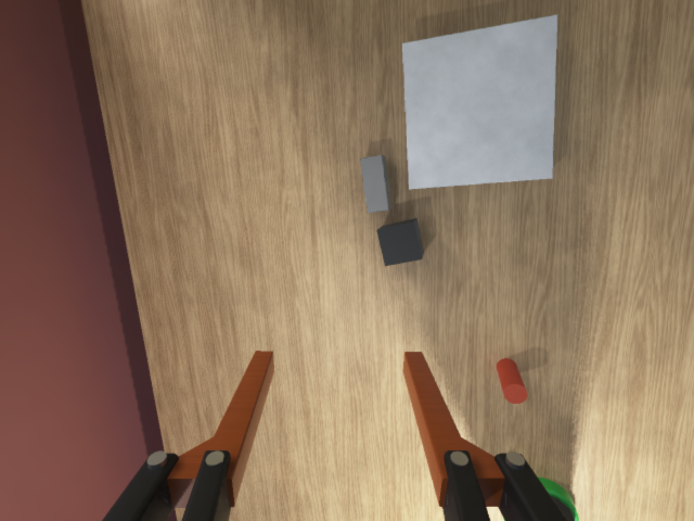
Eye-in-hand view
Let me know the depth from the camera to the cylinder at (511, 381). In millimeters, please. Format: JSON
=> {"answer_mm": 398}
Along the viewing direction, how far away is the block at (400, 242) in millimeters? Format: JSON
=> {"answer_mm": 408}
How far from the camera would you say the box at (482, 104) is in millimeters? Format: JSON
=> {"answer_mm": 361}
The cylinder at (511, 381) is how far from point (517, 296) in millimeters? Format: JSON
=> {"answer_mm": 98}
